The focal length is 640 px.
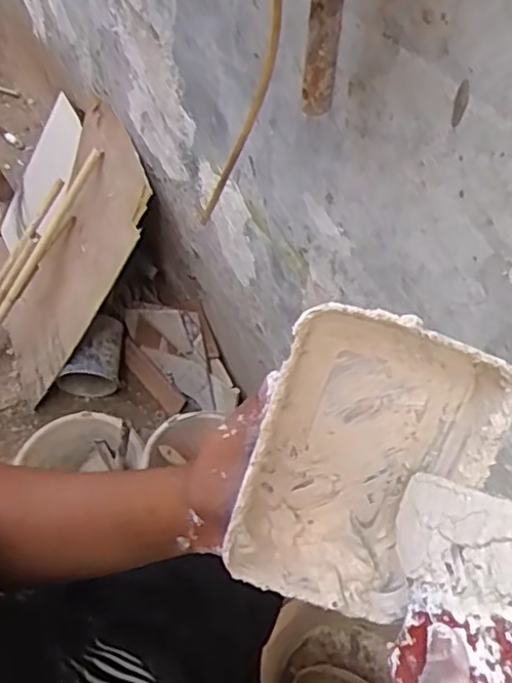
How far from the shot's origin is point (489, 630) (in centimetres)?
28.9

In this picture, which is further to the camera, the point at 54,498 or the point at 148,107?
the point at 148,107

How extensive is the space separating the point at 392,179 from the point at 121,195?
0.929m

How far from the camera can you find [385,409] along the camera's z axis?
1.177 feet

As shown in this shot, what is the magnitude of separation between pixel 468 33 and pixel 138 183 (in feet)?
3.386

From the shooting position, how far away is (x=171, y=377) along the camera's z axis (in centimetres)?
166.0

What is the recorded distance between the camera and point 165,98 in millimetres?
1090

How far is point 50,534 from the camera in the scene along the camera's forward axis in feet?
1.355

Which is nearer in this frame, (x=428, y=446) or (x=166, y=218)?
(x=428, y=446)

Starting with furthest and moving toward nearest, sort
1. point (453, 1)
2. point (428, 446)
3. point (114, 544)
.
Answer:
point (453, 1) > point (114, 544) > point (428, 446)

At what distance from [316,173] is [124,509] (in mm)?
493

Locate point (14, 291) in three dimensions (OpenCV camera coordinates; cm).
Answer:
(-61.8, -12.8, 159.5)

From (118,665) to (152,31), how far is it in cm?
94.1

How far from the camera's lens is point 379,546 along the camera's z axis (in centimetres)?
39.1

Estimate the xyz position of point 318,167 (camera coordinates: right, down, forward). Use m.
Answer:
(0.072, -0.202, 0.741)

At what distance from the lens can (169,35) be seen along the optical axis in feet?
3.147

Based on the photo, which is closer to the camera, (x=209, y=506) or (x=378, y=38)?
(x=209, y=506)

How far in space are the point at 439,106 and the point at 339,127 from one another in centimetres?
15.3

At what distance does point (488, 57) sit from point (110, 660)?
495 mm

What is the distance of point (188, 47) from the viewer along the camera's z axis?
0.917 metres

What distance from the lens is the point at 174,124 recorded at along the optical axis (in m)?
1.107

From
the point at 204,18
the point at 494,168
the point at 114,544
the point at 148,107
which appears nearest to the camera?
the point at 114,544

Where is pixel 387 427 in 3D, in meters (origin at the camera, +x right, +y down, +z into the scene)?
(0.073, 0.047, 0.362)
